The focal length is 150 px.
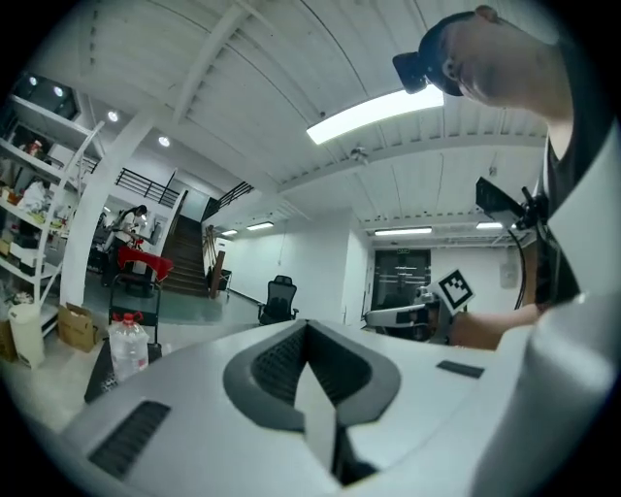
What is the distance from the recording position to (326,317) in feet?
8.897

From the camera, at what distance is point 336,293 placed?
108.53 inches

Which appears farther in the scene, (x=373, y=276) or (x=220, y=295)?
(x=373, y=276)

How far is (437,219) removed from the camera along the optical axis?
2.549 meters

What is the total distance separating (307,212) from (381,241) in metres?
2.860

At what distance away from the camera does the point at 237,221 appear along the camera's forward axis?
16.574 feet

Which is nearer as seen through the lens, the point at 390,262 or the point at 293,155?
the point at 293,155

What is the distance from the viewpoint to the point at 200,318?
1.829 metres

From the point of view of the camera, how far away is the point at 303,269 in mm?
3406

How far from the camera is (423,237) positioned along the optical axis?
356.4cm

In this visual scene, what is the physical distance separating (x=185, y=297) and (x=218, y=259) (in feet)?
4.112

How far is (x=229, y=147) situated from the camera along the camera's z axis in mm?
1838

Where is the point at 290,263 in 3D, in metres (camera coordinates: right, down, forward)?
(-0.444, 0.398, 3.708)

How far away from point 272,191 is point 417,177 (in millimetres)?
2491

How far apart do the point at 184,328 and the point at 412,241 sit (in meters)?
5.581

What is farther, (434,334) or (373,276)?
(373,276)

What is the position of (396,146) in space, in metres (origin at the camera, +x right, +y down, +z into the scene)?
(1.090, -1.260, 1.431)
